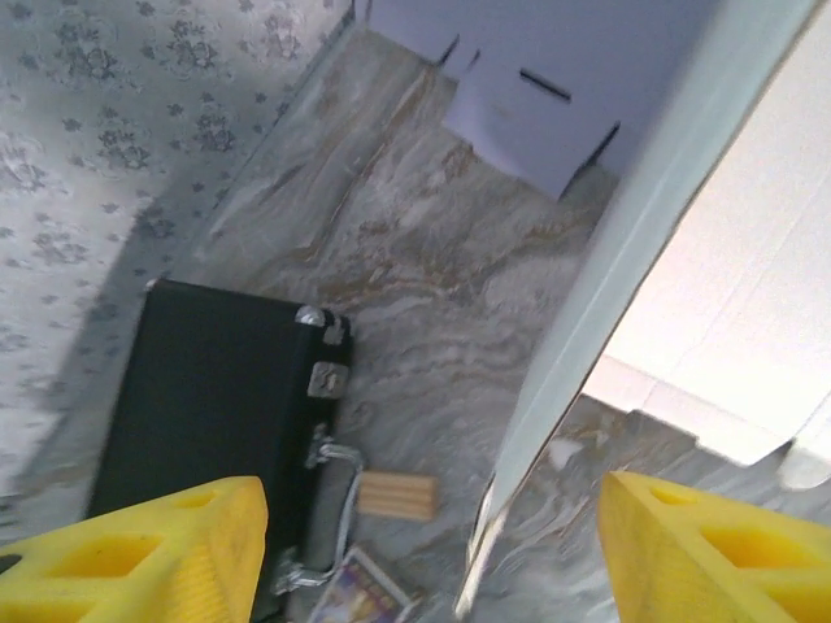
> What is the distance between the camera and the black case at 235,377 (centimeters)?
39.1 cm
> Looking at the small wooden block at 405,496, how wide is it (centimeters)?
3.1 cm
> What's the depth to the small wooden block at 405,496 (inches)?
14.3 in
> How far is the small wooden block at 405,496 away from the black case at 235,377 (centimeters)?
15.7 cm
